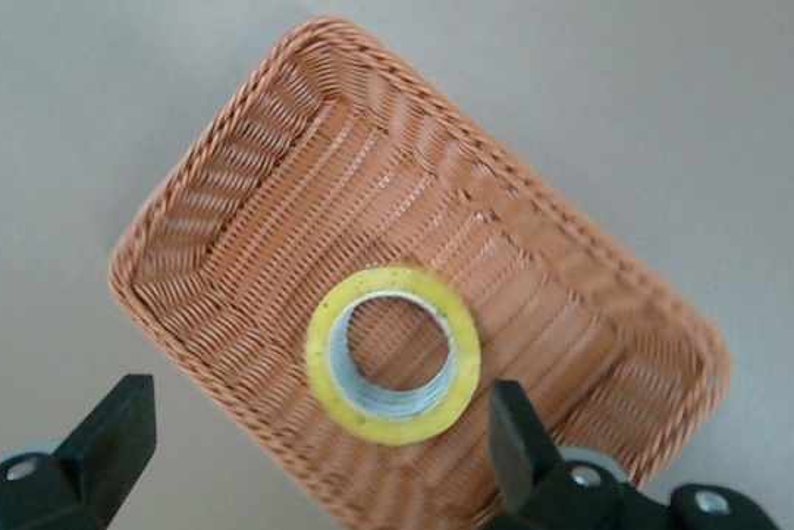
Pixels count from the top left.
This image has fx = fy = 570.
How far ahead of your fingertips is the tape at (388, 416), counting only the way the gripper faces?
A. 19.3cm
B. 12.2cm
A
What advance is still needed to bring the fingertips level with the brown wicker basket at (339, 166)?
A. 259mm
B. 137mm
A
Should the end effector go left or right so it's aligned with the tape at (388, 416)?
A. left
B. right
B
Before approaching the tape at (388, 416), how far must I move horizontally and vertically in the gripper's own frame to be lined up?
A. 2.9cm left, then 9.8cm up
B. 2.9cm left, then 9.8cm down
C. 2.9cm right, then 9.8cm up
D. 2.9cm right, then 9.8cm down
D
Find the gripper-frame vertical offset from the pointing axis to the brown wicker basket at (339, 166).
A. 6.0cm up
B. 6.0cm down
A
